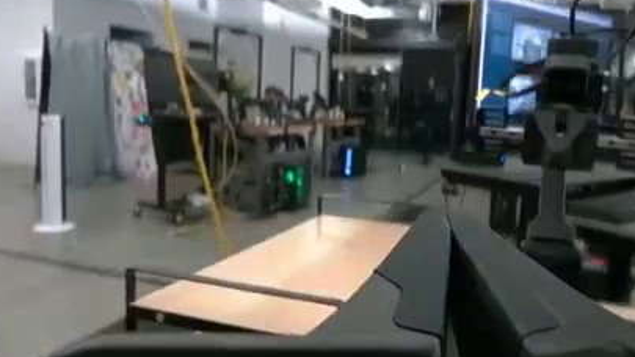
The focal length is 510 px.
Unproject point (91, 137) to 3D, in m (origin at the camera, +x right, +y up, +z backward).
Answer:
(-2.031, 0.388, -4.963)

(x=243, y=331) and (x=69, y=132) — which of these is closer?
(x=243, y=331)

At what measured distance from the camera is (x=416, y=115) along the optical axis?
495.7 cm

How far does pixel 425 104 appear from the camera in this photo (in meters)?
4.928

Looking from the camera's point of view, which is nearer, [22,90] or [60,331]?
[60,331]

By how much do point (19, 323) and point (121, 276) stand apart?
2.284 ft

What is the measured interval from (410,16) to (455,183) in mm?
3916

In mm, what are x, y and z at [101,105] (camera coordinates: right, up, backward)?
(-1987, 687, -5037)

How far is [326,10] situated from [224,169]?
195.3 cm

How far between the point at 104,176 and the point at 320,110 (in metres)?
2.110

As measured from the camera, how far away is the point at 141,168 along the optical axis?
5015mm

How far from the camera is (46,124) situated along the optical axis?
4.385m

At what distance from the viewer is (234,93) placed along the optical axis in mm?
4731

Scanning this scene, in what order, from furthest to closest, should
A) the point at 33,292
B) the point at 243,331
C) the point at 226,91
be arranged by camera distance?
the point at 226,91, the point at 33,292, the point at 243,331

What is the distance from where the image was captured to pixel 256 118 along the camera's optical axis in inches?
181.67

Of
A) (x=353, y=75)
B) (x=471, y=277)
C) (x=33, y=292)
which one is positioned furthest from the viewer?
(x=353, y=75)

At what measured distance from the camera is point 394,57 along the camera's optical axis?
4.995 meters

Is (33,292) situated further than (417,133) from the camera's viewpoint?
No

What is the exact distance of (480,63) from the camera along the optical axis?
1.380m

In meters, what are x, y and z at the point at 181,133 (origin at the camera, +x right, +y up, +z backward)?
(-1.231, 0.417, -4.893)

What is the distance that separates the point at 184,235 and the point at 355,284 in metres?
3.938

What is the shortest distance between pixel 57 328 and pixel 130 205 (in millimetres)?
2467

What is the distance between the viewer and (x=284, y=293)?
20.07 inches
